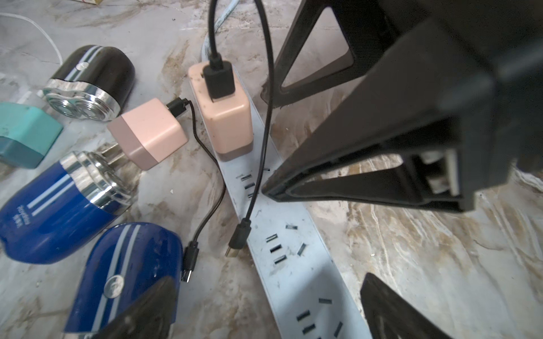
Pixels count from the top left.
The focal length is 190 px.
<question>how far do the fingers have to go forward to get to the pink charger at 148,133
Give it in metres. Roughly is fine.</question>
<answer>Approx. 0.08 m.</answer>
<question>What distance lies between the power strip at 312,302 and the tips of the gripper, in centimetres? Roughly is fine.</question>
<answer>3 cm, roughly.</answer>
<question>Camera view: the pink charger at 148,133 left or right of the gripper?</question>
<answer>Left.</answer>
